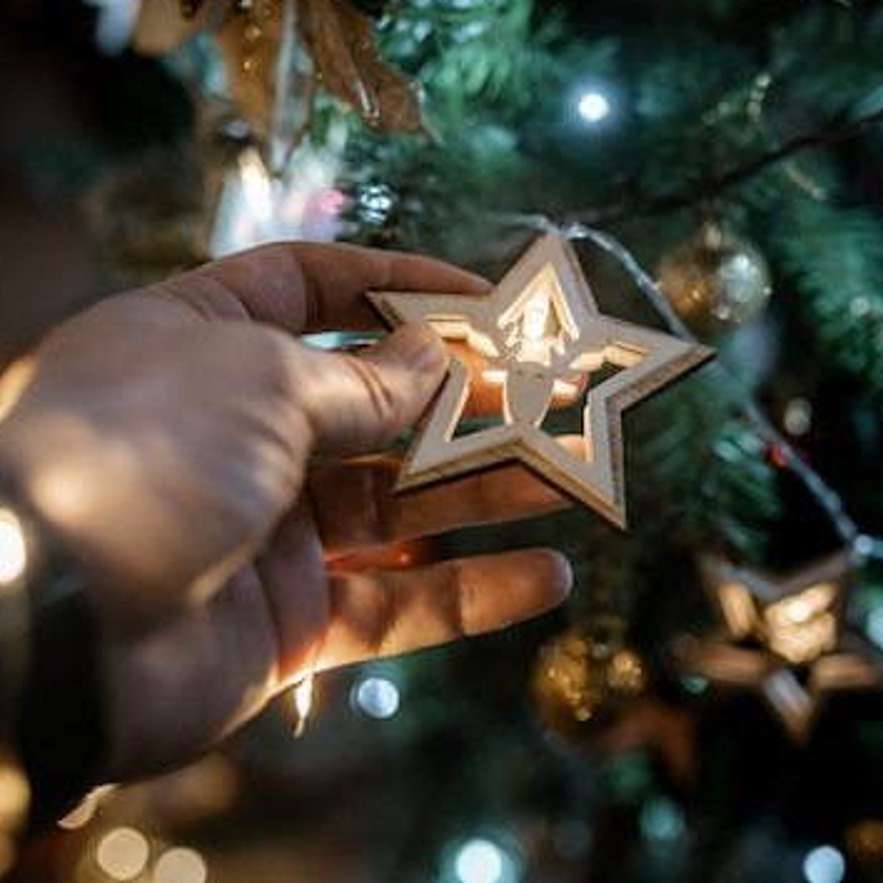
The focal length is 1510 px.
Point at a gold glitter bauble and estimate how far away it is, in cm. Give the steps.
Position in the image: (587, 679)
Endpoints: (552, 729), (619, 624)
Size in pixels = √((619 - 552)² + (729 - 624)²) = 125 px
Real size ≈ 4.2 cm
Depth = focal length × real size / size in pixels = 1510 × 4.2 / 125 = 50.7 cm
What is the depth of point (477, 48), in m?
0.495
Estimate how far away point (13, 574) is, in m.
0.357
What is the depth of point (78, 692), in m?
0.368
